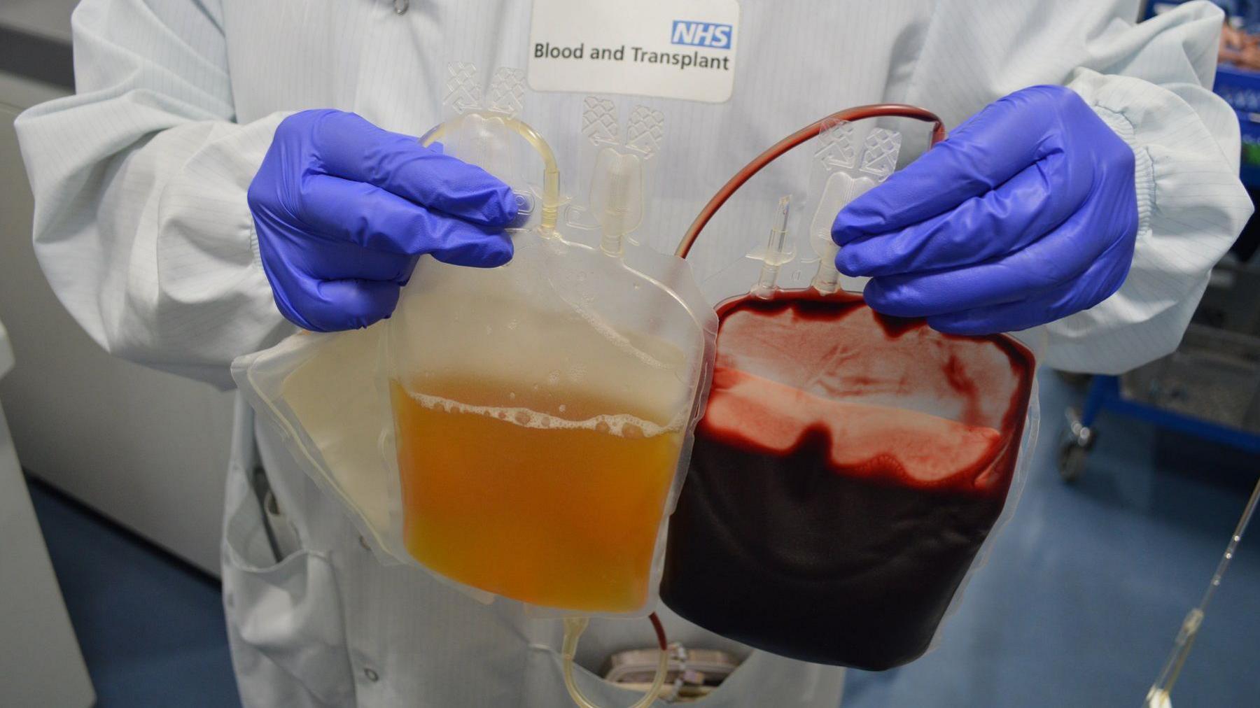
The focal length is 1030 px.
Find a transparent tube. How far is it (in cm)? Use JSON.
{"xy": [535, 144], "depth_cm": 34.2}
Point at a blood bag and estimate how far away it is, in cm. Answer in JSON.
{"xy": [513, 390], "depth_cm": 36.9}
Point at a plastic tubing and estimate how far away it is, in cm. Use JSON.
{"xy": [793, 144], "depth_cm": 36.0}
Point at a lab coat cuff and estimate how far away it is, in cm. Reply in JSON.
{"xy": [1138, 164], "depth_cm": 43.7}
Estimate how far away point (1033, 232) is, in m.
0.367
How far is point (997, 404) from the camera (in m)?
0.371
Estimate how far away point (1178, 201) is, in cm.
43.5
